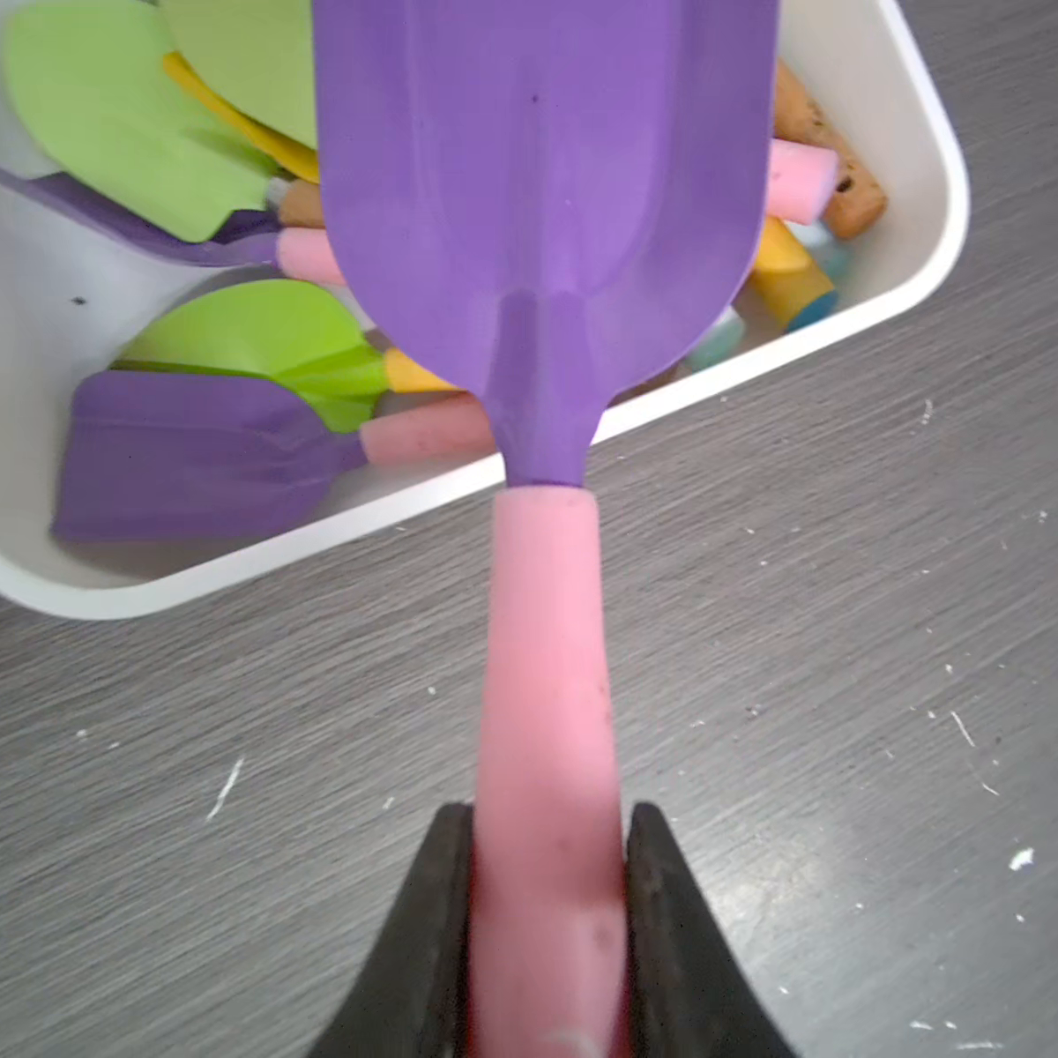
The purple blade at pixel (197, 457) width in centimeters? A rough figure will do. Use a full sentence.
The purple blade at pixel (197, 457) has a width of 6 cm.
Please tell me whether the purple blade at pixel (197, 457) or the pink handle at pixel (549, 923) is farther from the camera. Use a full sentence.
Between the purple blade at pixel (197, 457) and the pink handle at pixel (549, 923), the one lying at greater depth is the purple blade.
Which is closer to where the photo was taken from, the purple shovel at pixel (543, 141) or the white plastic storage box? Use a full sentence.
Of the purple shovel at pixel (543, 141) and the white plastic storage box, the shallower in depth is the purple shovel.
